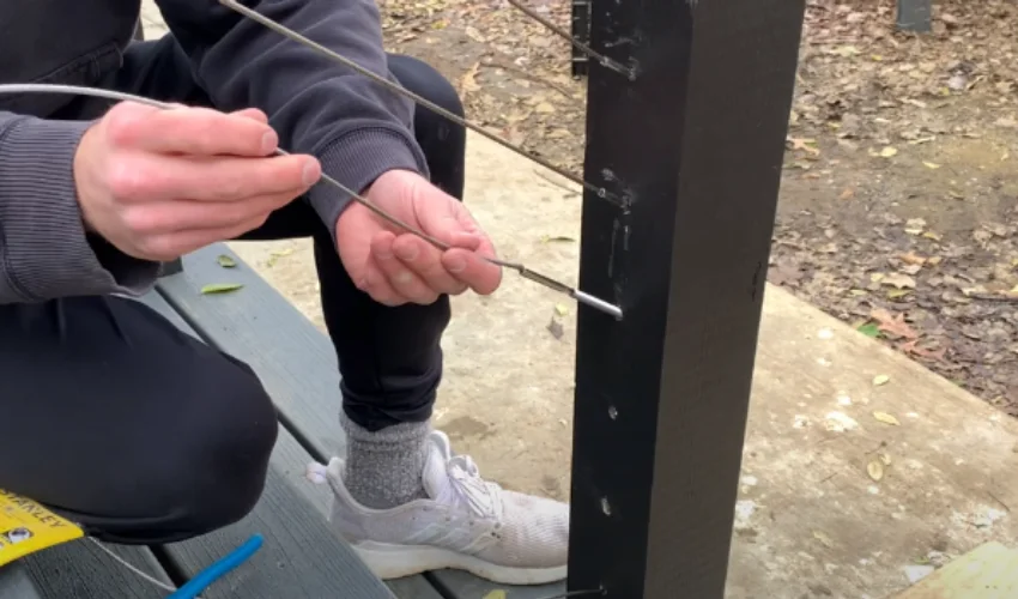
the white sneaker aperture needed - 0.11 meters.
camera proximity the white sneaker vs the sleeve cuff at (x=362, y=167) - The sleeve cuff.
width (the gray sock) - 0.09 meters.
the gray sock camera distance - 1.63 meters.
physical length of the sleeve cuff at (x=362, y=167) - 0.10 meters.
